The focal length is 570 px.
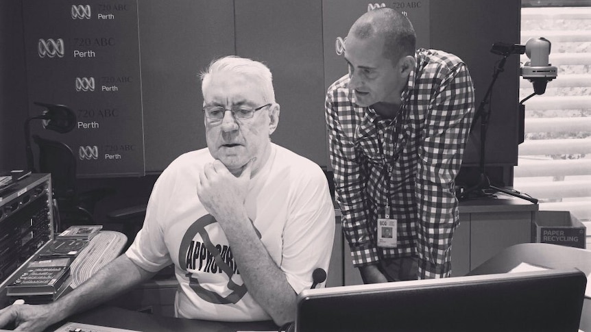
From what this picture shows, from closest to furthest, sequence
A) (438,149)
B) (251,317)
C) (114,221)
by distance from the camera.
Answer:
(251,317) < (438,149) < (114,221)

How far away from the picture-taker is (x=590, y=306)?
53.4 inches

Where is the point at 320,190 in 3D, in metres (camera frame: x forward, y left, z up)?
(1.65, -0.07, -0.07)

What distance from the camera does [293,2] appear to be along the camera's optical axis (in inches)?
138

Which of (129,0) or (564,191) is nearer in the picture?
(129,0)

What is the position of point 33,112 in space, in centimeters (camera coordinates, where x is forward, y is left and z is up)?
(339, 157, 32)

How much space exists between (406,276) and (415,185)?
1.20 feet

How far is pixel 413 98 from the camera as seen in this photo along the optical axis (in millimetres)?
1952

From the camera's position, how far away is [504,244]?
11.3 feet

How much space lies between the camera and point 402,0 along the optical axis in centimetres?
344

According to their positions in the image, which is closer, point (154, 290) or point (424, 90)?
point (424, 90)

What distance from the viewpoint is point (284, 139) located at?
3555 mm

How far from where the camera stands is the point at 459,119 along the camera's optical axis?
1931 millimetres

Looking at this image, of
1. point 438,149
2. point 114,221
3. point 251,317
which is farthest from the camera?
point 114,221

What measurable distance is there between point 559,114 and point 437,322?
377cm

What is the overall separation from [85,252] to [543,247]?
64.1 inches

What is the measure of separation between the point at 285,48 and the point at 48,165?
5.12 feet

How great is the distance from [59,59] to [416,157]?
2.37 meters

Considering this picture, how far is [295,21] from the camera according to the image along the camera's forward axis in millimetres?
3502

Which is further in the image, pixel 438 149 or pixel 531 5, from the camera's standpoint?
pixel 531 5

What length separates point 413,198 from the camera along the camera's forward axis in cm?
214

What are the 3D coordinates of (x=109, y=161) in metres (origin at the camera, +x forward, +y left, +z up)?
(3.49, 1.15, 0.03)

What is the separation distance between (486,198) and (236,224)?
2.48 meters
